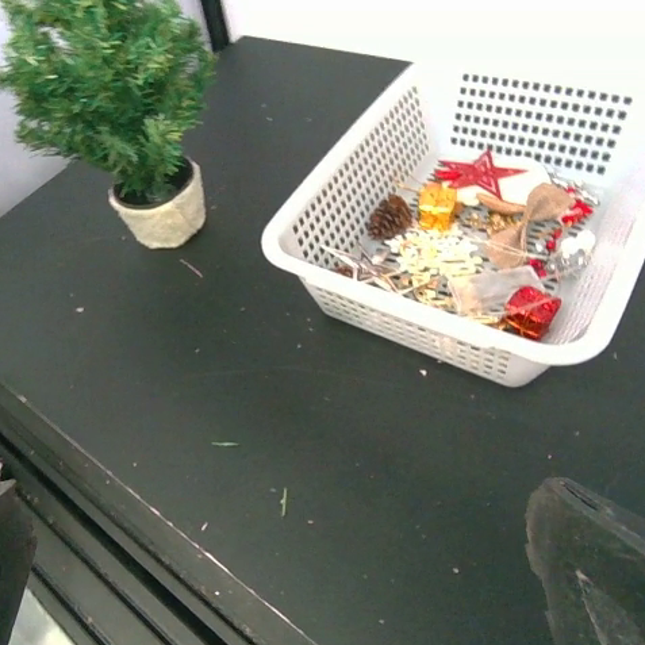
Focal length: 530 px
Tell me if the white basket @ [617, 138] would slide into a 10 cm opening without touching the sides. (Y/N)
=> N
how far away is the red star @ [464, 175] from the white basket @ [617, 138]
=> 14.2 cm
